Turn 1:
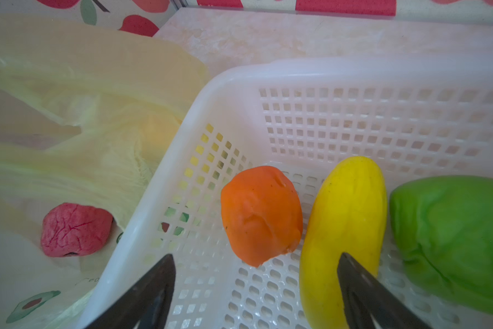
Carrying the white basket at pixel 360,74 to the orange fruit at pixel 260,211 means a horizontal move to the left in the frame.
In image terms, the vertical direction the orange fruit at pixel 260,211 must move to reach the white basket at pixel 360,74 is up.
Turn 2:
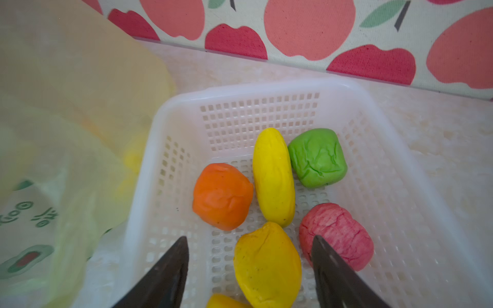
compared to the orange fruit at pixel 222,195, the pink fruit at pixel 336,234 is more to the right in this shot.
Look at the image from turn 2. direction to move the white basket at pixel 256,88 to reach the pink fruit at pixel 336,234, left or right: right
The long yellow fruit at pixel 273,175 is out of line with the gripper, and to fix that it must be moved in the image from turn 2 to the left.
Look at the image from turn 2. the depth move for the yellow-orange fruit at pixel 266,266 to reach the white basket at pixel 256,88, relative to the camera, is farther
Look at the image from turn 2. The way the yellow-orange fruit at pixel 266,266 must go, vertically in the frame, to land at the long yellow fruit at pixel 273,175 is up.
